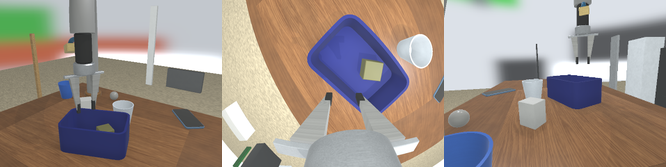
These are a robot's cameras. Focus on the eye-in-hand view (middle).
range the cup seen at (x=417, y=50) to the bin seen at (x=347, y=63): 8.1 inches
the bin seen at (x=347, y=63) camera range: 11.3 inches
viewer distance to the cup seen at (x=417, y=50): 9.3 inches
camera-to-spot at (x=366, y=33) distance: 7.9 inches
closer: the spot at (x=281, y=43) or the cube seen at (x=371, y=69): the cube seen at (x=371, y=69)
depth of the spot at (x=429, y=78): 11.2 inches
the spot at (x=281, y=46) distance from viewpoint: 11.1 inches
